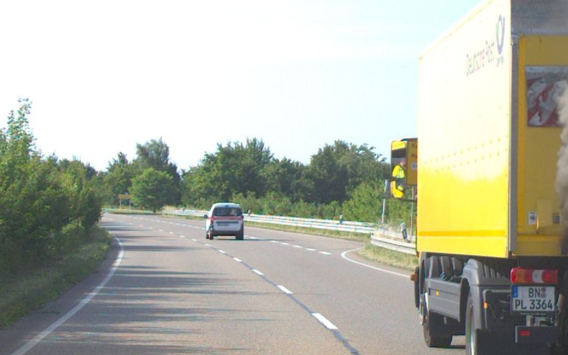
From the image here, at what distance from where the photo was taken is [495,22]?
18713mm

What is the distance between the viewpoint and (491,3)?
15.4 meters

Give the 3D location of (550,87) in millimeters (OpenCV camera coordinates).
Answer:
(1922, -649, 15180)

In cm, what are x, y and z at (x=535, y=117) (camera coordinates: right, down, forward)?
(184, -44, 1536)

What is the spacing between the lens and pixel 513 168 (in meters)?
17.5

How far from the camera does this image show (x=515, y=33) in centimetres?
1731

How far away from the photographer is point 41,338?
24477mm

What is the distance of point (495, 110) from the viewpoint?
18.7m

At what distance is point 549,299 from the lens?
50.5 ft

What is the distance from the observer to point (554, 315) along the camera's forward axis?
15.2m

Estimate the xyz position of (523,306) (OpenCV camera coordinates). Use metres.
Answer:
(2.00, 1.07, 17.51)

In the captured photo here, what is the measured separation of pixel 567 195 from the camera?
1548 cm
